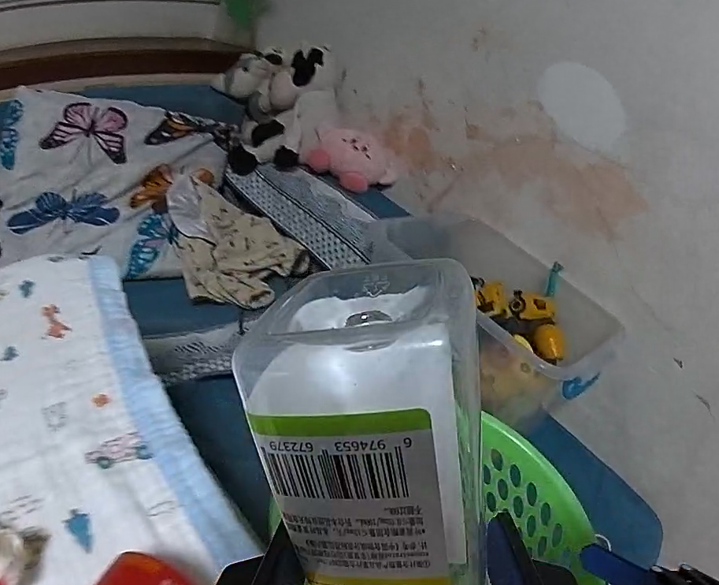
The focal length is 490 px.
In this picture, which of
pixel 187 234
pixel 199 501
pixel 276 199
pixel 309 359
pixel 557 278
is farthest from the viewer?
pixel 276 199

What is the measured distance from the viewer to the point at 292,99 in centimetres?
117.6

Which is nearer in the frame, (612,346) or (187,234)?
(612,346)

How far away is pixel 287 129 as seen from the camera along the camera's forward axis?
1.175m

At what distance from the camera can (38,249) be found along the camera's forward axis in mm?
870

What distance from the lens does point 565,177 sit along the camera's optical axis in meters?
0.866

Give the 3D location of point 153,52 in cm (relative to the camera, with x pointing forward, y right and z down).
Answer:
(128.0, -63.1, -77.3)

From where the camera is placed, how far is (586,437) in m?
0.891

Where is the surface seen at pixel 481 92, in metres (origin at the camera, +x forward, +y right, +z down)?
(0.969, 0.249, -0.443)

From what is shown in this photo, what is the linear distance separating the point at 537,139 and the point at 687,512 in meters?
0.802

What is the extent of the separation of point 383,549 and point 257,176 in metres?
1.211

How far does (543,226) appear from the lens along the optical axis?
920 millimetres

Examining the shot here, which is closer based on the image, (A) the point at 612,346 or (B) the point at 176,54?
(A) the point at 612,346

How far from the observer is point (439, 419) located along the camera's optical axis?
0.257 ft

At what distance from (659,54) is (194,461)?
3.044 ft

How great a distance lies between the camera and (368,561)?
0.088m

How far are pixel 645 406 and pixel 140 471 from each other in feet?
2.834

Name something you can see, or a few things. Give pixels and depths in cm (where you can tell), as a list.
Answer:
- butterfly-patterned pillow [81, 181]: 93.5 cm
- clear plastic bottle [372, 456]
